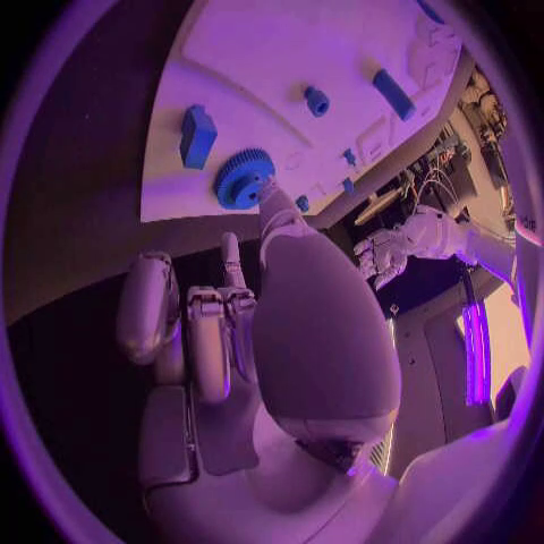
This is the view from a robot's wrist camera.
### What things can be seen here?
Robot hands, a pale board, blue gears, blue blocks, wires

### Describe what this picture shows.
Under purple light, a robot hand reaches toward a pale board with blue gears and blocks on it, while another robot hand is visible to the right.

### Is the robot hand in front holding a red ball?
No, there is no red ball in the hand.

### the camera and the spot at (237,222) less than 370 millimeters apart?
yes

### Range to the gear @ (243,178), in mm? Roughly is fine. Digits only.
119

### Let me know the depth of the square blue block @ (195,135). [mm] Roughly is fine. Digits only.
59

